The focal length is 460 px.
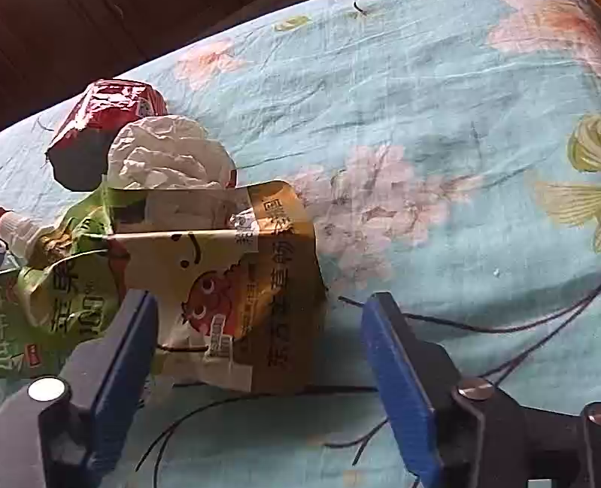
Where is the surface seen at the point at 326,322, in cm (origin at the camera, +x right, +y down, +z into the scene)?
(0.9, 2.6, 15.3)

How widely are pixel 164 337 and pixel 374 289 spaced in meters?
0.07

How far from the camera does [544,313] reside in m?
0.12

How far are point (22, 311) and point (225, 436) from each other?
0.10 meters

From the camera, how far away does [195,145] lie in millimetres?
176

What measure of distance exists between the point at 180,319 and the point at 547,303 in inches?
4.45

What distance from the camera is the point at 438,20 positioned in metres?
0.21

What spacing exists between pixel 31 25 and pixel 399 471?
4.835ft

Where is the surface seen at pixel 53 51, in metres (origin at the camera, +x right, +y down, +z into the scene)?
(-0.759, -0.578, 1.191)

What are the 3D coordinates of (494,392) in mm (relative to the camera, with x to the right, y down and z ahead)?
(37, 29, 80)

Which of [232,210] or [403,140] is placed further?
[403,140]

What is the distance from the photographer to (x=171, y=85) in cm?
29.4

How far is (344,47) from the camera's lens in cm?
23.5

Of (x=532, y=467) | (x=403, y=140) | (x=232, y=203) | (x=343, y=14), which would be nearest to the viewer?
(x=532, y=467)

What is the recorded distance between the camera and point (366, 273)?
158 mm

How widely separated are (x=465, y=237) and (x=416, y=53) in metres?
0.11

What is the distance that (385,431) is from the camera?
12.5 cm

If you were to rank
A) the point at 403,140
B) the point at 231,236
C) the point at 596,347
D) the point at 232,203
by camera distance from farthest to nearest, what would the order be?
1. the point at 403,140
2. the point at 232,203
3. the point at 231,236
4. the point at 596,347

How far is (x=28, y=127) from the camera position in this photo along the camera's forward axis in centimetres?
37.7

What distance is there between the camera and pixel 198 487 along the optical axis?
13.6cm

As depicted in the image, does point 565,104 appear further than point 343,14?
No

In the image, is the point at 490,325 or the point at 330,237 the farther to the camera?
the point at 330,237

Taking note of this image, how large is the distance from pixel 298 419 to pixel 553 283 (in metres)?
0.09
